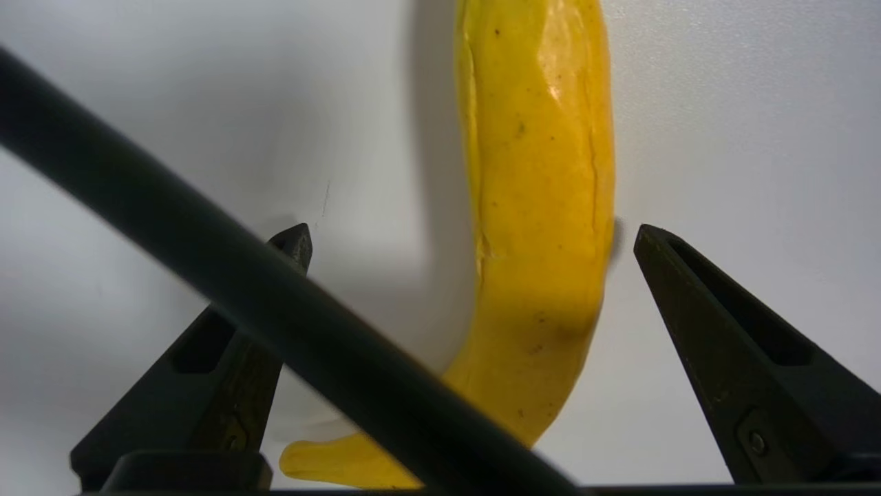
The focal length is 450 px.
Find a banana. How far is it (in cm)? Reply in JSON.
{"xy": [539, 207], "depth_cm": 9.7}
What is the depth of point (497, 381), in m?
0.12
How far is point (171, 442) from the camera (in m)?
0.06
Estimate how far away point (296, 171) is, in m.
0.13
